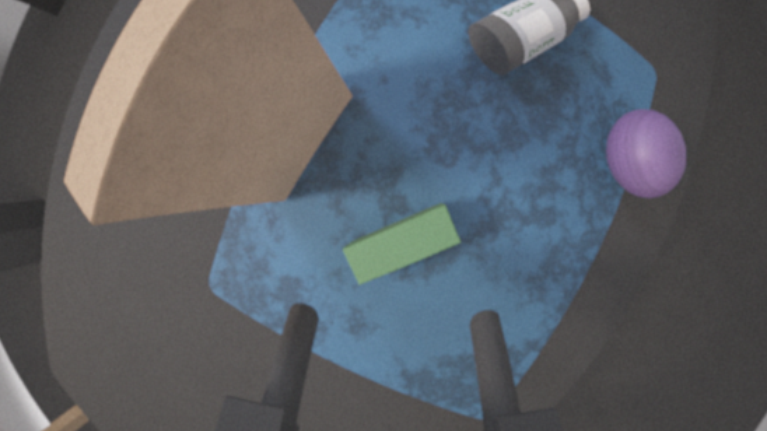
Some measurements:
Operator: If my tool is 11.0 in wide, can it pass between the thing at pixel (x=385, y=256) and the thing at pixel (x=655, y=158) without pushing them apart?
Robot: Nope
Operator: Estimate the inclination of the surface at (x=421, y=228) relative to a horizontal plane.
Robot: 0 degrees
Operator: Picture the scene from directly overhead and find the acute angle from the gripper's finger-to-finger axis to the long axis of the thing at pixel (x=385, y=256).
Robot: 26 degrees
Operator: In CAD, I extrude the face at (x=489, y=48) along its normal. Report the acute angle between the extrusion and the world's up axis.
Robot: 90 degrees
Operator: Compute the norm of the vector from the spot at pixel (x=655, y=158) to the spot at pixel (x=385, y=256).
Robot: 7.5 in
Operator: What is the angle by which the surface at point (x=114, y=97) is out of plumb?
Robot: 90 degrees
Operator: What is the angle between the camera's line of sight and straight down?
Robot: 7 degrees
